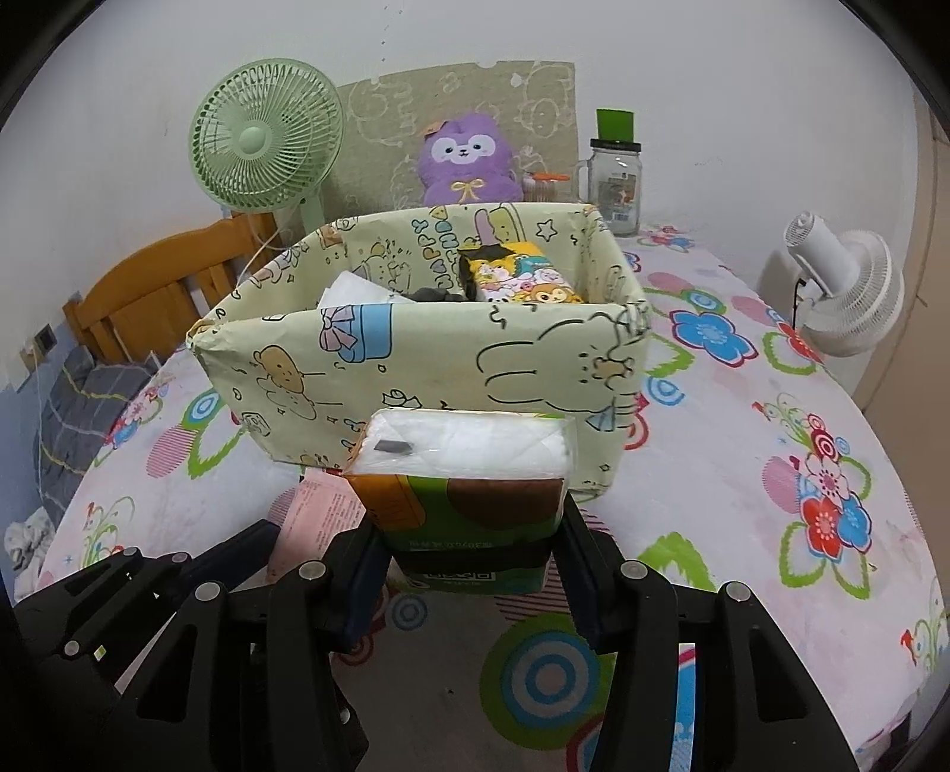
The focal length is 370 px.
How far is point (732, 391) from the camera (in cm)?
20.3
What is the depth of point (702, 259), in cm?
37.8
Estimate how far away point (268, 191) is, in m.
0.344
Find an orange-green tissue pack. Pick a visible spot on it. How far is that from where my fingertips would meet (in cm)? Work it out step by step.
Where the fingertips would meet: pixel (475, 507), depth ≈ 12.9 cm
Orange-green tissue pack: pixel (463, 494), depth ≈ 7.9 cm
Forward = object depth - fingertip depth = 7.9 - 12.9 = -5.0 cm
Right of the fingertips ≈ -0.3 cm
Down from the fingertips ≈ -1.7 cm
Distance = √(forward² + right² + down²) = √((-5.0)² + (-0.3)² + (-1.7)²) = 5.3 cm
